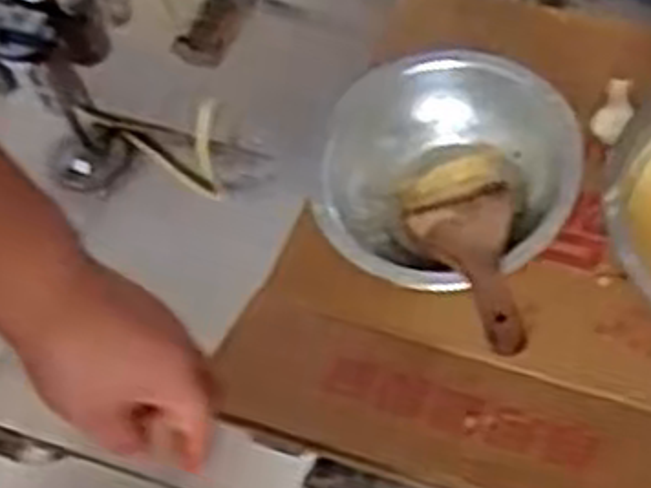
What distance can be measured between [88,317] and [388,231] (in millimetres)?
341

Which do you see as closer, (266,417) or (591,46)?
(266,417)

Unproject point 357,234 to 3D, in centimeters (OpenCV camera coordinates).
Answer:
(2.3, -0.7, 92.6)

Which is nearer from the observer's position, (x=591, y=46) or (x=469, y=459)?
(x=469, y=459)

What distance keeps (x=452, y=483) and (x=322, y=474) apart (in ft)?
0.352

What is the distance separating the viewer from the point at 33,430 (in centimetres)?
153.8

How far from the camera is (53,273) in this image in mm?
602

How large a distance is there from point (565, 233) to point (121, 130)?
3.023 ft

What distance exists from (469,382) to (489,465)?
0.068m

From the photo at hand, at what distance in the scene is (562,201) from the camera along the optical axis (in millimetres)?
885

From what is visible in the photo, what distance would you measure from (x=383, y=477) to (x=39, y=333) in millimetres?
318

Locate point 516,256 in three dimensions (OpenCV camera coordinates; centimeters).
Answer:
(12.6, 0.9, 84.9)

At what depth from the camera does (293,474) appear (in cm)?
140.2

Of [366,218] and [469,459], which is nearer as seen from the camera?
[469,459]

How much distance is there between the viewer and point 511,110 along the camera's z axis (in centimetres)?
93.4

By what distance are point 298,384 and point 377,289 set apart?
8.2 centimetres

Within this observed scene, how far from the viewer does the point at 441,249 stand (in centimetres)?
86.2

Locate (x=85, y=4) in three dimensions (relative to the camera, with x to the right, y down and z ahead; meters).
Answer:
(-0.243, -0.243, 1.331)

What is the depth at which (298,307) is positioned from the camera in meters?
0.918

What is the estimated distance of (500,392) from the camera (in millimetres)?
861

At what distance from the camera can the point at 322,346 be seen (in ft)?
2.940
